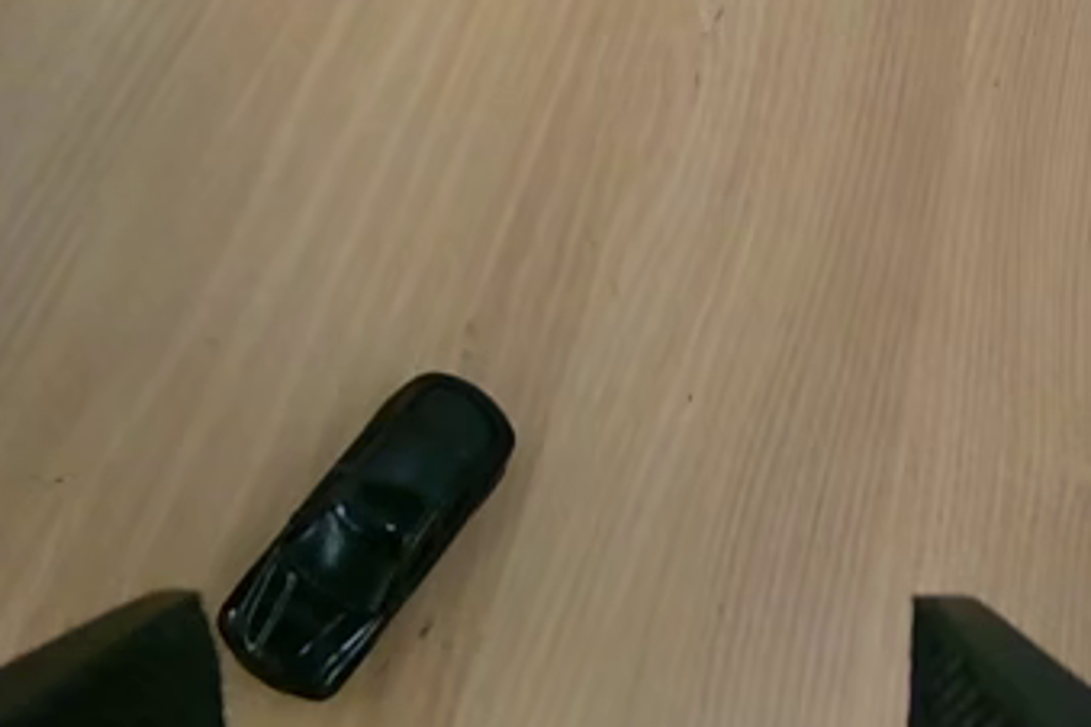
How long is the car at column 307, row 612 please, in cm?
6.7 centimeters
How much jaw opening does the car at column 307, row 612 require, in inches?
1.1 inches
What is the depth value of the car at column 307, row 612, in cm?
22.9 centimeters
